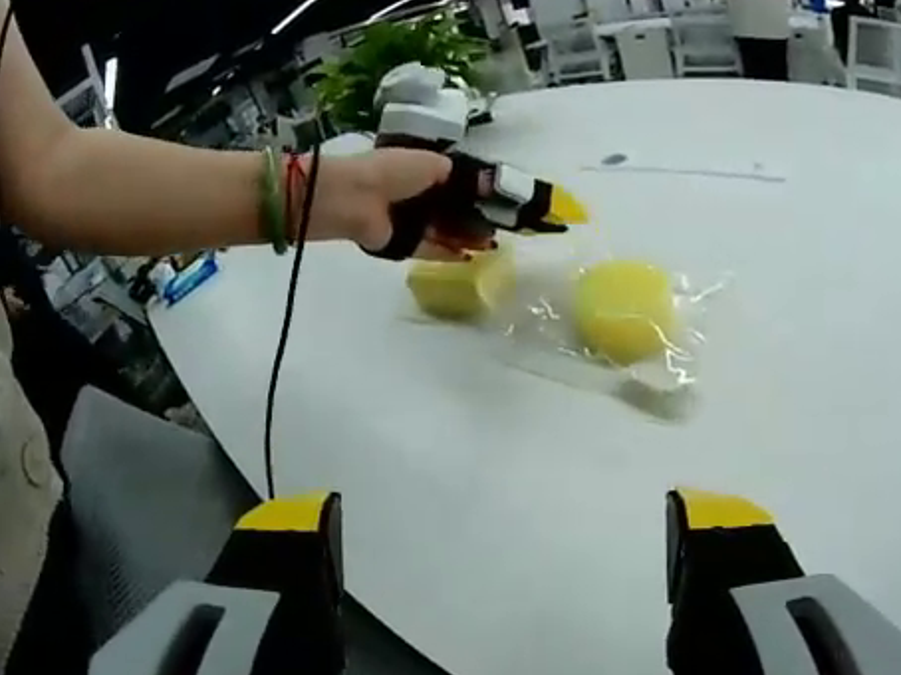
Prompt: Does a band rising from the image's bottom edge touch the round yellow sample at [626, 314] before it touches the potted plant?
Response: Yes.

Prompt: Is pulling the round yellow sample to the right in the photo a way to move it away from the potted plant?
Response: Yes.

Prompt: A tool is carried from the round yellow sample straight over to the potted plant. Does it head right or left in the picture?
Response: Left.

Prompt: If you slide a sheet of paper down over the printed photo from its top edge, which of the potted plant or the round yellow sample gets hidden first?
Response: The potted plant.

